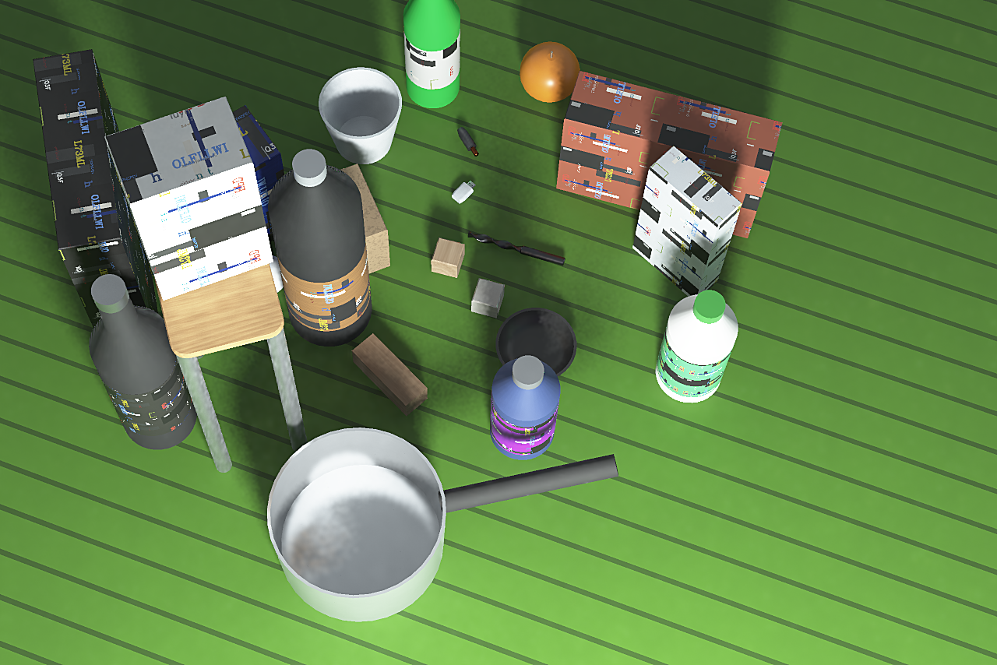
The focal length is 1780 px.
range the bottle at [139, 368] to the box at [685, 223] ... 1.8 feet
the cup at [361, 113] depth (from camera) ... 6.5 feet
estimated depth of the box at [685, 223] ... 5.8 feet
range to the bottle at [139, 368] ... 5.4 feet
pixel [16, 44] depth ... 6.6 feet
